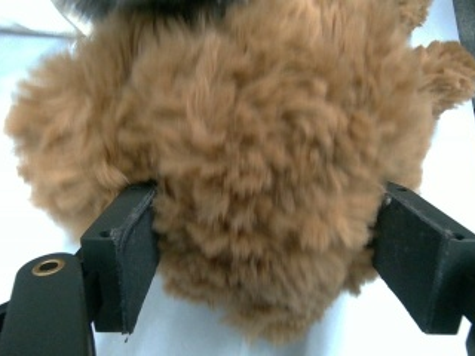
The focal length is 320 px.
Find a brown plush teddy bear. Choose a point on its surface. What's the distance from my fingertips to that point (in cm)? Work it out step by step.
Where the fingertips would meet: at (262, 199), depth ≈ 11.4 cm
Brown plush teddy bear: at (266, 104), depth ≈ 7.5 cm
Forward = object depth - fingertip depth = 7.5 - 11.4 = -3.9 cm
Right of the fingertips ≈ -0.2 cm
Down from the fingertips ≈ -2.5 cm
Total distance = sqrt(forward^2 + right^2 + down^2) = sqrt((-3.9)^2 + (-0.2)^2 + (-2.5)^2) = 4.6 cm
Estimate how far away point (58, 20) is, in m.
0.27
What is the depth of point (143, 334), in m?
0.15
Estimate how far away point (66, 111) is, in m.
0.09
